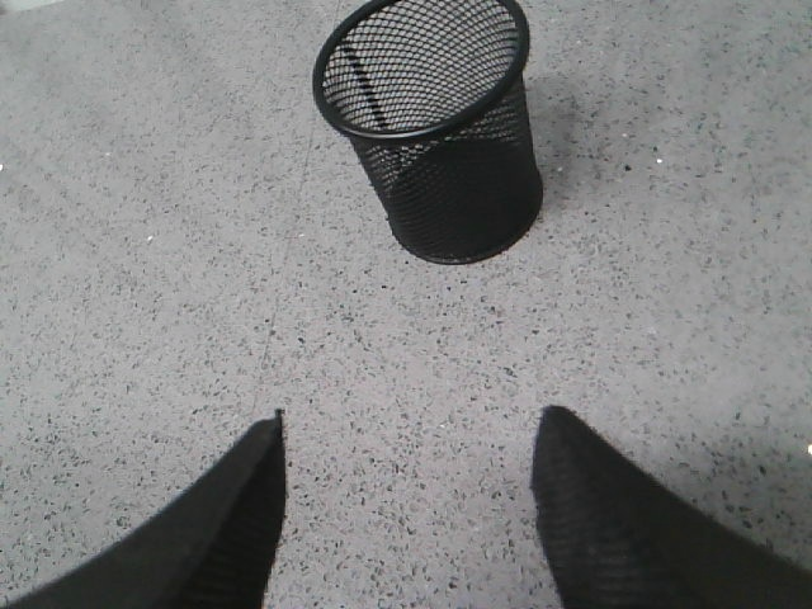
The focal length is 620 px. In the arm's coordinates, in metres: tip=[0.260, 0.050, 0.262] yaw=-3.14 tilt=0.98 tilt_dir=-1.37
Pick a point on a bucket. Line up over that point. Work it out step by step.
Bucket: at (438, 141)
Spot straight below the gripper: (529, 579)
Gap right in the picture ≈ -0.002 m
Gap up in the picture ≈ 0.139 m
Picture right, in the arm's axes = (cos(yaw), sin(yaw)) = (cos(-3.14), sin(-3.14)) = (-1.000, -0.002)
Picture up, in the arm's axes = (-sin(yaw), cos(yaw)) = (0.002, -1.000)
Move = gap right × picture right + gap up × picture up = -0.002 × (-1.000, -0.002) + 0.139 × (0.002, -1.000) = (0.002, -0.139) m
New position = tip + move = (0.260, 0.050) + (0.002, -0.139) = (0.262, -0.089) m
Distance to move = √(0.002² + (-0.139)²) = 0.139 m
Lined up to begin with (within 0.02 m)? 0.139 ≥ 0.02, so no
